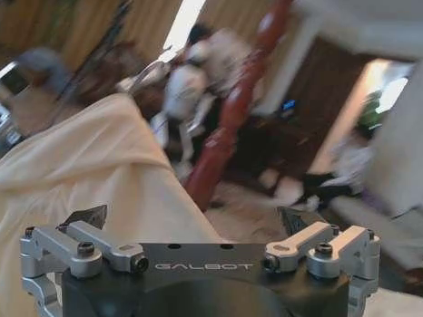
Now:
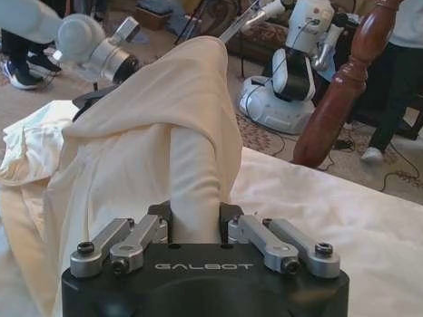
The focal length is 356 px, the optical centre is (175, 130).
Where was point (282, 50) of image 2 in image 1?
[161, 115]
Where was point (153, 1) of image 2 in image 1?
[35, 58]
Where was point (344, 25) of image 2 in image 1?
[215, 95]
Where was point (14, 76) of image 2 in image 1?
out of view
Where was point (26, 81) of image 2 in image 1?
out of view
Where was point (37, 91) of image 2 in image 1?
out of view
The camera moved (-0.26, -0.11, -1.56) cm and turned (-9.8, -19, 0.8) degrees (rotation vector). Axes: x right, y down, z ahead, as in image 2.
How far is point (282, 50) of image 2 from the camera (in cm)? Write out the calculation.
Same point in image 1: (161, 115)
Lens distortion: small
Without the rotation = (161, 115) rotated by (9.8, 19, -0.8) degrees = (283, 50)
Parallax in x = 283 - 282 = 1 px, too small to triangulate
Depth ≈ 267.2 cm
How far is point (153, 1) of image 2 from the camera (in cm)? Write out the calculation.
Same point in image 1: (35, 58)
Lens distortion: small
Without the rotation = (35, 58) rotated by (9.8, 19, -0.8) degrees = (155, 0)
Parallax in x = 155 - 153 = 2 px, too small to triangulate
Depth ≈ 410.9 cm
